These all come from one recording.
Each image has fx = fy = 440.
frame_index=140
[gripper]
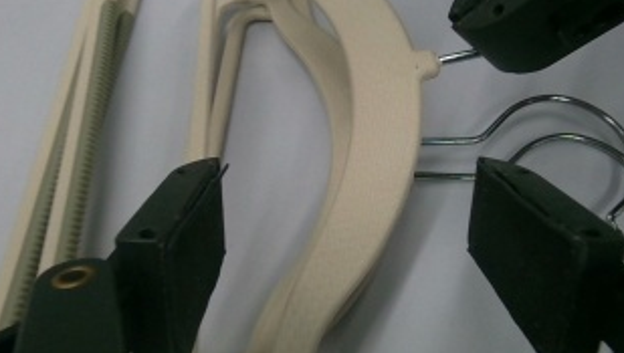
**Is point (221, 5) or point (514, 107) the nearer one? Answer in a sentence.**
Checking point (221, 5) against point (514, 107), the one with less depth is point (514, 107).

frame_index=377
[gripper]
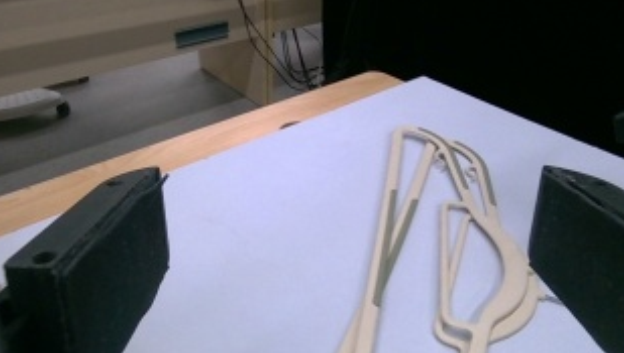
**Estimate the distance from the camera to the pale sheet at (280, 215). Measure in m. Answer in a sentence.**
From where the picture was taken, the pale sheet at (280, 215) is about 0.427 m away.

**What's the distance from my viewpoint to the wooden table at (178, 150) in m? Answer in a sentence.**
Measured from the camera, the wooden table at (178, 150) is 0.548 m away.

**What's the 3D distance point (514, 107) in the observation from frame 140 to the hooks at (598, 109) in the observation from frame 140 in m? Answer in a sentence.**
A straight line from point (514, 107) in the observation from frame 140 to the hooks at (598, 109) in the observation from frame 140 would be 0.028 m long.

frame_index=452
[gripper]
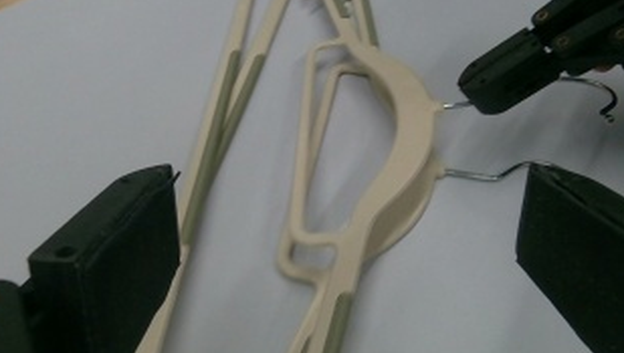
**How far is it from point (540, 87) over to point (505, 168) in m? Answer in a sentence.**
Going straight from point (540, 87) to point (505, 168) covers 0.050 m.

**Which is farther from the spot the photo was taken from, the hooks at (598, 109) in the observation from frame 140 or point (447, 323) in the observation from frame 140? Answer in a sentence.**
Given the hooks at (598, 109) in the observation from frame 140 and point (447, 323) in the observation from frame 140, the farther one from the lens is the hooks at (598, 109) in the observation from frame 140.

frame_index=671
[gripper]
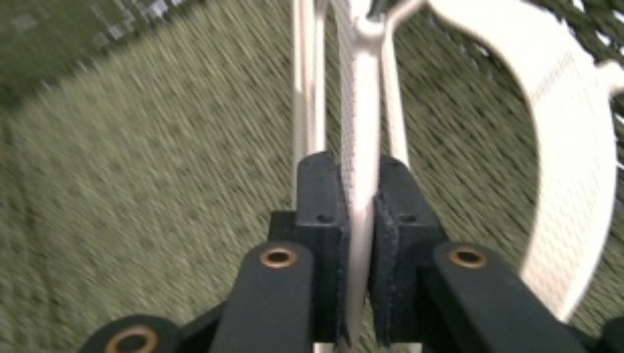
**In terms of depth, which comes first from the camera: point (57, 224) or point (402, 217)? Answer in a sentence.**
Between point (57, 224) and point (402, 217), the one more in the foreground is point (402, 217).

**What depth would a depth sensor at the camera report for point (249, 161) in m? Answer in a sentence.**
Looking through the camera, point (249, 161) is about 0.234 m away.

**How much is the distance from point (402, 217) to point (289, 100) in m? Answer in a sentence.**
Point (402, 217) and point (289, 100) are 0.174 m apart.

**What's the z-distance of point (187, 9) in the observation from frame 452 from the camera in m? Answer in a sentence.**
Measured from the camera, point (187, 9) in the observation from frame 452 is 0.332 m away.

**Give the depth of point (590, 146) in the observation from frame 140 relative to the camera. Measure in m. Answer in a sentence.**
The distance between the lens and point (590, 146) in the observation from frame 140 is 0.151 m.

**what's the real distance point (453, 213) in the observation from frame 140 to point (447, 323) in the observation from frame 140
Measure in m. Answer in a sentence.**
Point (453, 213) in the observation from frame 140 and point (447, 323) in the observation from frame 140 sit about 0.035 m from each other.

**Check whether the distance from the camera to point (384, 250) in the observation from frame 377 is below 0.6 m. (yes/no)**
yes

